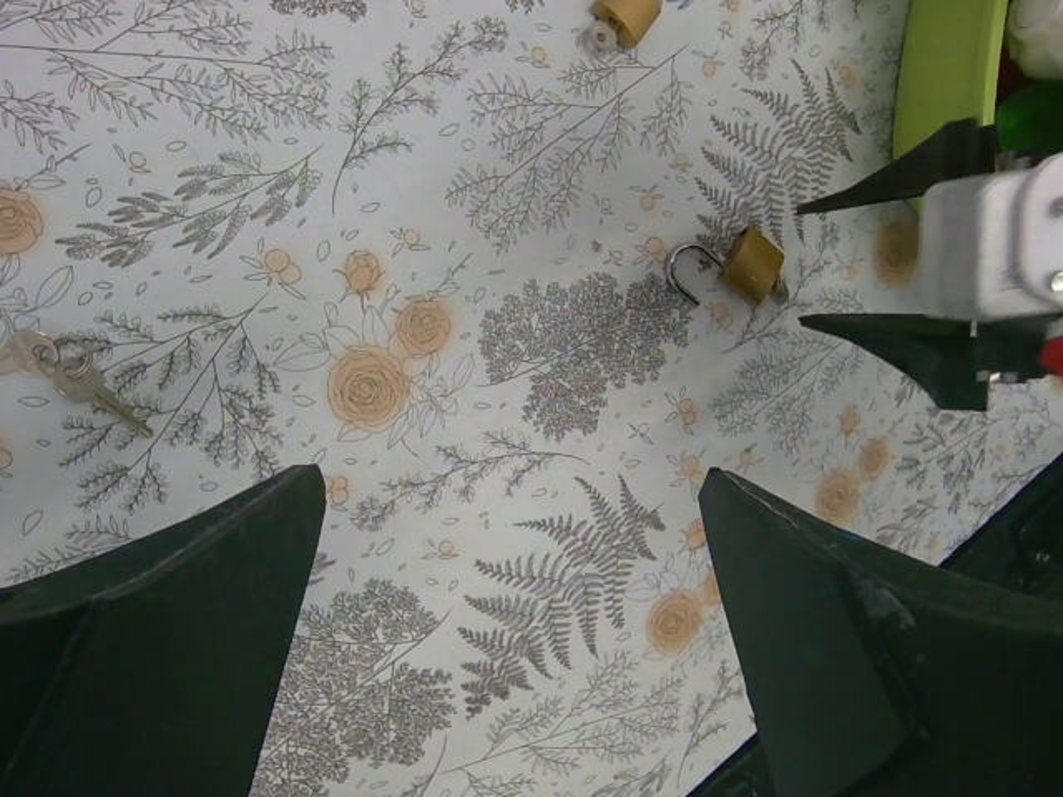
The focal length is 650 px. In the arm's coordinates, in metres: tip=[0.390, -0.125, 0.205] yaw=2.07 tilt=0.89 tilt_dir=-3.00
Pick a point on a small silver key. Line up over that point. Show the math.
Small silver key: at (78, 381)
Where the gripper would land: (367, 418)
Offset right in the picture ≈ -0.121 m
Offset up in the picture ≈ 0.020 m
Picture right, in the arm's axes = (cos(yaw), sin(yaw)) = (cos(2.07), sin(2.07)) = (-0.479, 0.878)
Picture up, in the arm's axes = (-sin(yaw), cos(yaw)) = (-0.878, -0.479)
Move = offset right × picture right + offset up × picture up = -0.121 × (-0.479, 0.878) + 0.020 × (-0.878, -0.479) = (0.040, -0.116) m
Goal = tip + move = (0.390, -0.125) + (0.040, -0.116) = (0.430, -0.241) m
Distance to move = √(0.040² + (-0.116)²) = 0.123 m
Lined up before the move (within 0.02 m)? 0.123 ≥ 0.02, so no
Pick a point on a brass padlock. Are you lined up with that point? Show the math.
Brass padlock: at (751, 269)
Where the gripper would land: (367, 418)
Offset right in the picture ≈ 0.219 m
Offset up in the picture ≈ 0.082 m
Picture right, in the arm's axes = (cos(yaw), sin(yaw)) = (cos(2.07), sin(2.07)) = (-0.479, 0.878)
Picture up, in the arm's axes = (-sin(yaw), cos(yaw)) = (-0.878, -0.479)
Move = offset right × picture right + offset up × picture up = 0.219 × (-0.479, 0.878) + 0.082 × (-0.878, -0.479) = (-0.177, 0.153) m
Goal = tip + move = (0.390, -0.125) + (-0.177, 0.153) = (0.213, 0.028) m
Distance to move = √((-0.177)² + 0.153²) = 0.234 m
Lined up (within 0.02 m)? 0.234 ≥ 0.02, so no
